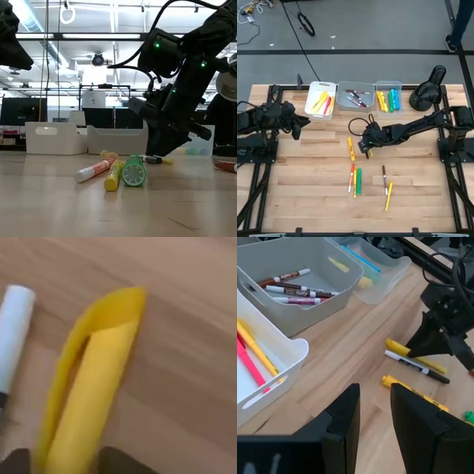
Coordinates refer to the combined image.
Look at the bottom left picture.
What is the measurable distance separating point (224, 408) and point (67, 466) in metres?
0.04

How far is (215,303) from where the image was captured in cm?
11.0

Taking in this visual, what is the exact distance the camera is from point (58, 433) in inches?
3.85

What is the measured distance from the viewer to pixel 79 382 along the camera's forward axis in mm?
101

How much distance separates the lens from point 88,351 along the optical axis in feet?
0.34

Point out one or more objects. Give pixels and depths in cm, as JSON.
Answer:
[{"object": "yellow pen", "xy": [72, 407], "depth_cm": 9.9}]

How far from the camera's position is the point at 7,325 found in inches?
4.00

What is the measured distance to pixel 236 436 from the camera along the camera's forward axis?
0.10 meters

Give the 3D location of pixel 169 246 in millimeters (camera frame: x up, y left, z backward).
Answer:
(27, -12, -113)

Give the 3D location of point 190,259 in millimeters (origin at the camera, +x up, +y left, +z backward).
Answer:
(24, -17, -112)

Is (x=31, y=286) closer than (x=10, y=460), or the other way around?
(x=10, y=460)

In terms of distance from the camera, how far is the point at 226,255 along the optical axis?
0.11 metres

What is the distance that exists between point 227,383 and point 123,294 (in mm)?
33

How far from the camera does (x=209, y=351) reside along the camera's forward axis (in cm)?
10.7

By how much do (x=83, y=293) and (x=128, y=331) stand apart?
0.053ft

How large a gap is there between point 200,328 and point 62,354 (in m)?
0.03

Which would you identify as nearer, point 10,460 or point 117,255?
point 10,460

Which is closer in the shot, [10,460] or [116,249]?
[10,460]
